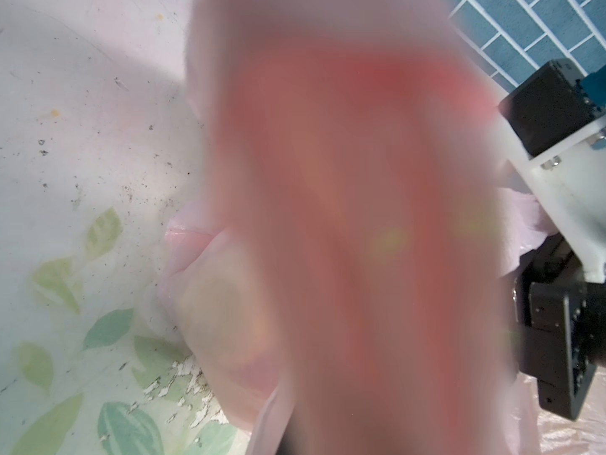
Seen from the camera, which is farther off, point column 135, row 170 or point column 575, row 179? point column 135, row 170
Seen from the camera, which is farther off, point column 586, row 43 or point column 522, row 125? point column 586, row 43
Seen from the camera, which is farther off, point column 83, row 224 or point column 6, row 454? point column 83, row 224
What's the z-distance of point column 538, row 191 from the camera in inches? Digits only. 4.8
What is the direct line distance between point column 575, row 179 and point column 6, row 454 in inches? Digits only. 11.5
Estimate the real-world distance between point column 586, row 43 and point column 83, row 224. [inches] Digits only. 30.5
